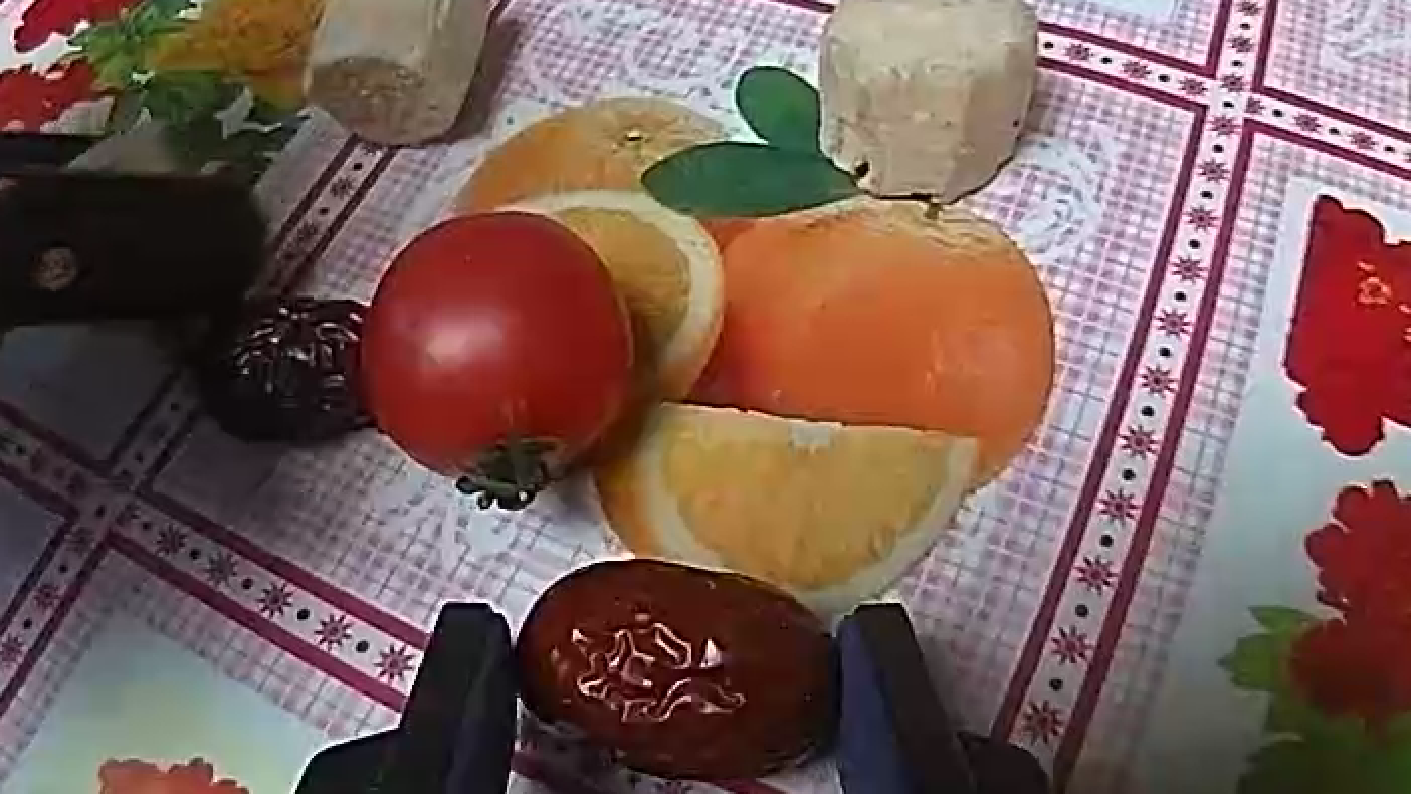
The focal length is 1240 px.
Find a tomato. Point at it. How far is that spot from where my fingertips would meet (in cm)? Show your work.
Where the fingertips would meet: at (666, 662), depth ≈ 12.9 cm
Tomato: at (493, 354), depth ≈ 13.5 cm
Ahead = object depth - fingertip depth = 13.5 - 12.9 = 0.6 cm
Right of the fingertips ≈ -1.9 cm
Down from the fingertips ≈ -3.3 cm
Total distance = √(ahead² + right² + down²) = √(0.6² + (-1.9)² + (-3.3)²) = 3.9 cm
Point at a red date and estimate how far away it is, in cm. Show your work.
Pixel: (694, 672)
Opposite edges: (659, 772), (696, 570)
Apparent size = √((696 - 659)² + (772 - 570)²) = 205 px
Physical size ≈ 2.1 cm
Depth = focal length · physical size / apparent size = 1240 · 2.1 / 205 = 12.7 cm
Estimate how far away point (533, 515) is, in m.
0.149
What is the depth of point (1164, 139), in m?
0.168
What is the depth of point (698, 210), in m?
0.173
